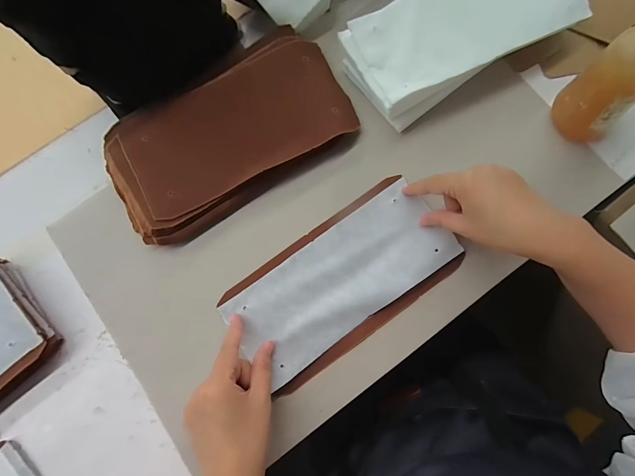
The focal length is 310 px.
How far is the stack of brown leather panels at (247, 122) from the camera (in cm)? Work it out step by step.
Opposite edges: (120, 199), (332, 73)
Physical size ~ 28.4 cm
Apparent size = sqrt((332 - 120)**2 + (199 - 73)**2) = 247 px
Depth = focal length * physical size / apparent size = 310 * 28.4 / 247 = 35.6 cm
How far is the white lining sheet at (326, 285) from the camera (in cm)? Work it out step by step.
Opposite edges: (241, 346), (425, 211)
Physical size ~ 24.7 cm
Apparent size = sqrt((425 - 241)**2 + (346 - 211)**2) = 228 px
Depth = focal length * physical size / apparent size = 310 * 24.7 / 228 = 33.6 cm
